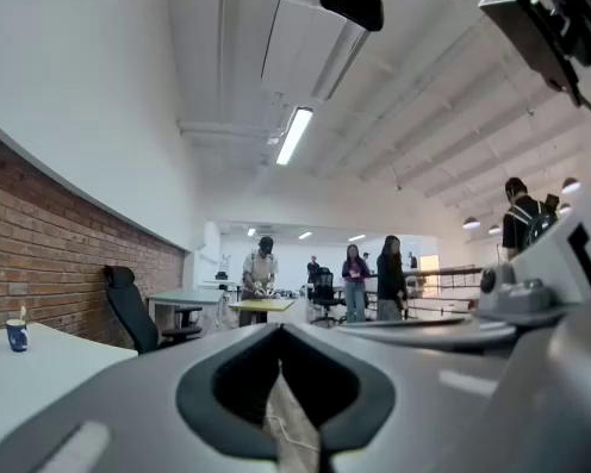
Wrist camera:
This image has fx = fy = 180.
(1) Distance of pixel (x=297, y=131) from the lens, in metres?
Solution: 2.127 m
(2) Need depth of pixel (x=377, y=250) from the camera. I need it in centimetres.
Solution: 507.7 cm
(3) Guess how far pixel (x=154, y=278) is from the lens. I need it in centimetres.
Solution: 164.9 cm
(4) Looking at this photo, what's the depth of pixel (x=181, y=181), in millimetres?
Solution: 2125 mm
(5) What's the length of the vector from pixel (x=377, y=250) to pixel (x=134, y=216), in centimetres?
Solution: 543.0 cm
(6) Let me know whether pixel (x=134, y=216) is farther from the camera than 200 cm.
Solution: no
